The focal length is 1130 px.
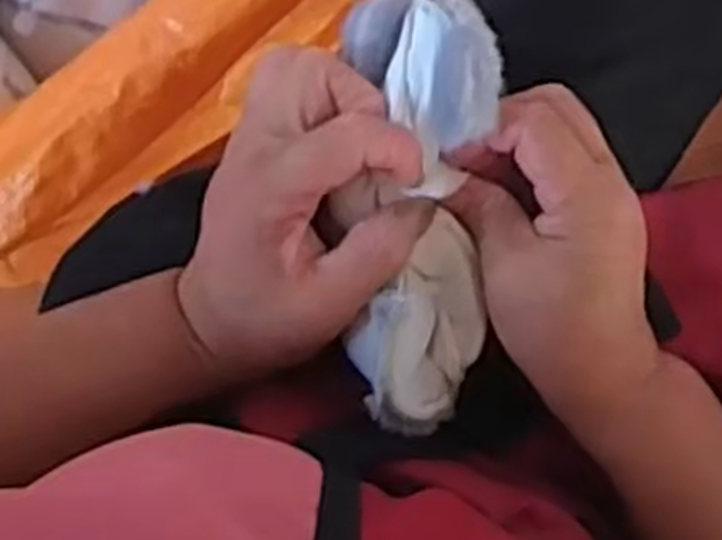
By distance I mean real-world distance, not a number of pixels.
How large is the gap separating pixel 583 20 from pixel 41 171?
301 millimetres

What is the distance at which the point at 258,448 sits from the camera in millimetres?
367

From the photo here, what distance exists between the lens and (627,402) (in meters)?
0.422

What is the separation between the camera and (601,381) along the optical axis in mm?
423

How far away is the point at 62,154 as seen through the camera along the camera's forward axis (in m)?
0.622

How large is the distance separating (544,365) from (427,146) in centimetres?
9.5

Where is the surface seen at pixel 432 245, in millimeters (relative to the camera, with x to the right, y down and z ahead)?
(29, -9, 452)

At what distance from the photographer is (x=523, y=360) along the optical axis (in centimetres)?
43.1

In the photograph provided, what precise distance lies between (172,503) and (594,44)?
282 millimetres

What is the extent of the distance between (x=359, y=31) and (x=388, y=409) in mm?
147

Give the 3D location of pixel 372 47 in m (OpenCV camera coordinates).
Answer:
(0.005, -0.086, 0.444)

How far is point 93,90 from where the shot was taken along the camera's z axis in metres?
0.617

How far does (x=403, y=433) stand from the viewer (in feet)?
1.445

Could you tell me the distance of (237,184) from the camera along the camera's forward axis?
43.1 cm

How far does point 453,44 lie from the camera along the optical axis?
1.369 ft

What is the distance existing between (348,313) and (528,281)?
6.9 centimetres

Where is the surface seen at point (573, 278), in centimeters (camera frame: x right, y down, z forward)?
(8.0, 0.3, 42.1)
